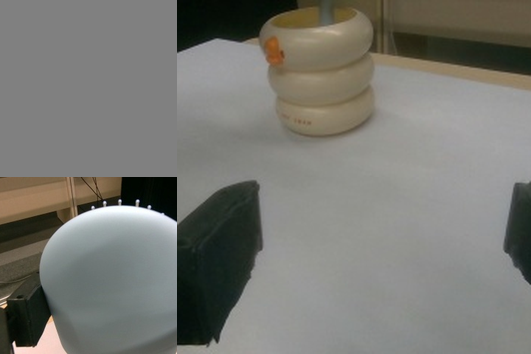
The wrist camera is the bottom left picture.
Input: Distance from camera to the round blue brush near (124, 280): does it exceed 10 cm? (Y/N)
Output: N
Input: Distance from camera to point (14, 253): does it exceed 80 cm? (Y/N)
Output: Y
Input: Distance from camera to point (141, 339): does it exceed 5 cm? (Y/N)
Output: Y
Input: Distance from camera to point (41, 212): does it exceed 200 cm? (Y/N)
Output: N
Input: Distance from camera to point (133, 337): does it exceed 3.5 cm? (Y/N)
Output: Y
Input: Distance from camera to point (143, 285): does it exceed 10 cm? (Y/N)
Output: N
